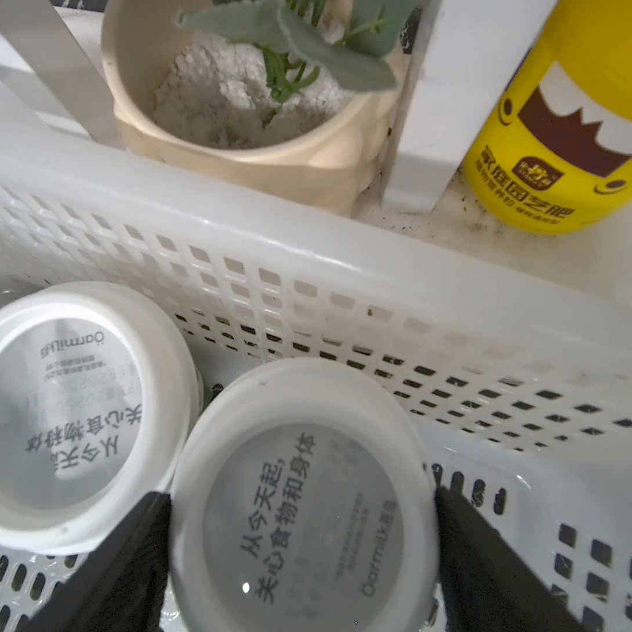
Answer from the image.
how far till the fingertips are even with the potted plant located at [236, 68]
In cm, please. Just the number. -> 11.1
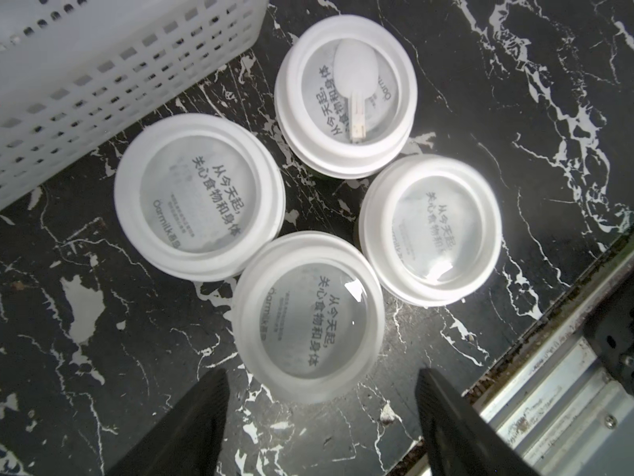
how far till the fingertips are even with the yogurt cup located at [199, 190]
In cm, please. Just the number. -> 5.5
